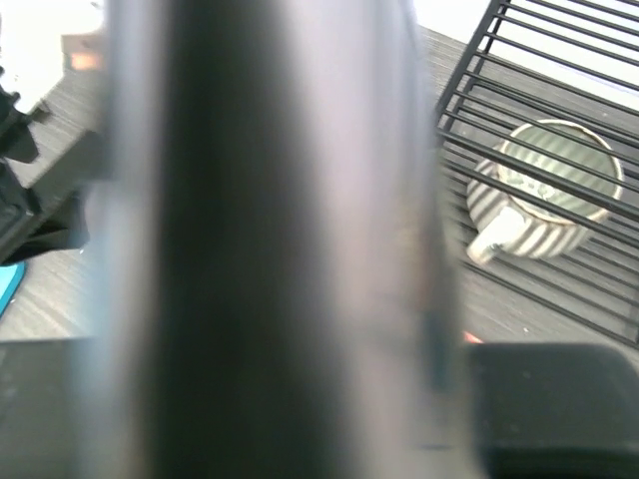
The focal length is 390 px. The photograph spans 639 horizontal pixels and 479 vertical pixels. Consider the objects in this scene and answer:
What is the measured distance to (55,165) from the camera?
0.221 metres

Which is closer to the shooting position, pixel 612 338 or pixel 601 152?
pixel 601 152

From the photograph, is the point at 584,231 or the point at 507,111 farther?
the point at 507,111

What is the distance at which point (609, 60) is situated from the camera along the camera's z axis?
387 mm

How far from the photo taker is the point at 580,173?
0.294 meters

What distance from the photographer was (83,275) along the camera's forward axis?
1.186 feet

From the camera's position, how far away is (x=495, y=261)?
0.346 metres

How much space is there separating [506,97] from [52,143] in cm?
48.5

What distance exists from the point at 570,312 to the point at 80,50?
1.292ft

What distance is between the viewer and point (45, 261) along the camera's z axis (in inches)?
14.49

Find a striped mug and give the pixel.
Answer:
(539, 190)

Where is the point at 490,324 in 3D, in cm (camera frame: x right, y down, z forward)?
(14.3, 7.3, 32.9)

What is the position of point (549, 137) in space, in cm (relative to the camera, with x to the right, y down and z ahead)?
(17.5, -7.8, 29.7)

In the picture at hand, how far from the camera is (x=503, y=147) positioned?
0.937 ft

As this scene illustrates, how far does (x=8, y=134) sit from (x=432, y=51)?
40.1cm

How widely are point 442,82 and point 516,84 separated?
0.077 meters

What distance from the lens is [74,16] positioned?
0.636 feet

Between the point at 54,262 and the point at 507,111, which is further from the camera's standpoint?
the point at 507,111
